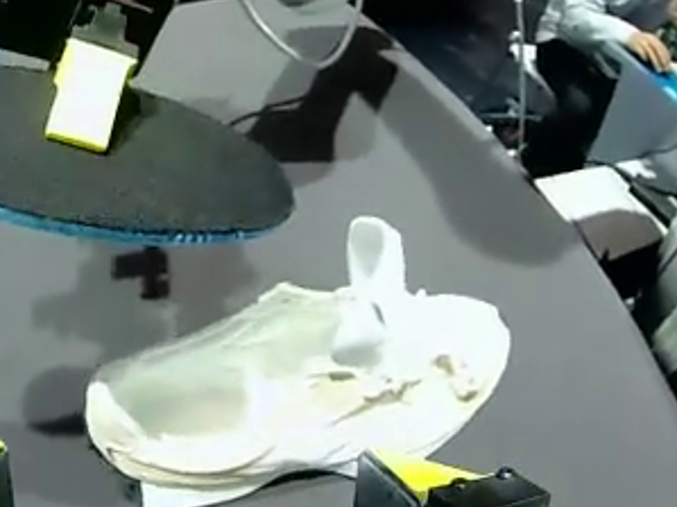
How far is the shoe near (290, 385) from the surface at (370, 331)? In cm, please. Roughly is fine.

Approx. 5 cm.

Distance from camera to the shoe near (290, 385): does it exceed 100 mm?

Yes.

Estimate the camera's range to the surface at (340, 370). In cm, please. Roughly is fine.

Approx. 24 cm.

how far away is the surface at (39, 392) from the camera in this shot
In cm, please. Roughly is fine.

Approx. 31 cm.

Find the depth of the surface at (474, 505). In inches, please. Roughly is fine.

Approx. 3 in.

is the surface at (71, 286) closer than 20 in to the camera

Yes.

